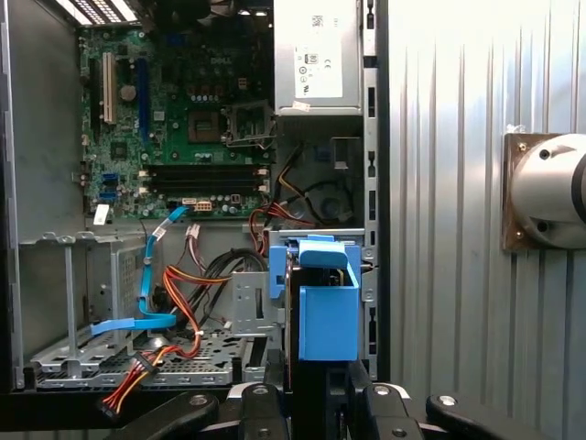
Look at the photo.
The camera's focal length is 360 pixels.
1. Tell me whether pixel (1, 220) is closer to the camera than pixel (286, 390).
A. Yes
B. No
B.
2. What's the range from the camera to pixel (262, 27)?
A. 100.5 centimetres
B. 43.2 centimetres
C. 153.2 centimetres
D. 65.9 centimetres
B.
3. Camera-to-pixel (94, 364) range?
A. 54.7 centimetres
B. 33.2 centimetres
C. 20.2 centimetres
B.
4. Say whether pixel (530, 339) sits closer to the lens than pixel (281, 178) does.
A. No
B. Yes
A.
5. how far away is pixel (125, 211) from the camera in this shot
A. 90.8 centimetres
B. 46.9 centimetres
B.
